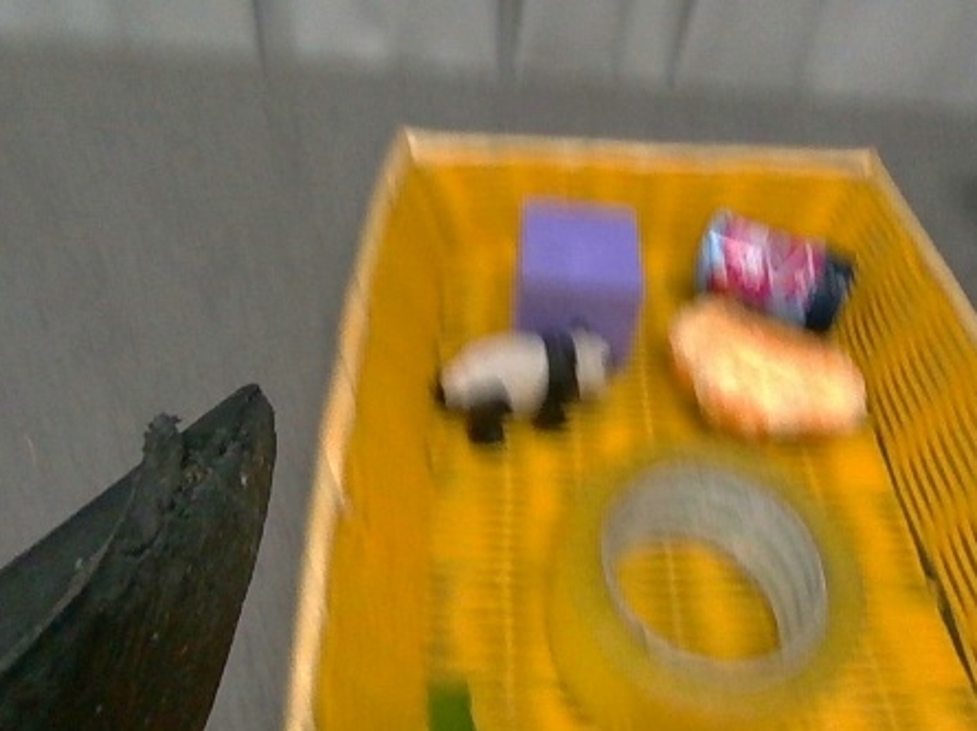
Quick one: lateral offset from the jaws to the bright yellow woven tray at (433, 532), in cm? Left by 5.9 cm.
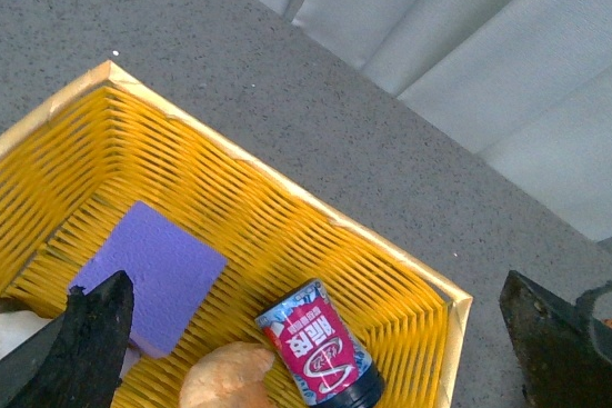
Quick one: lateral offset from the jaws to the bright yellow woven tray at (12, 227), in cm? Left by 15.5 cm.
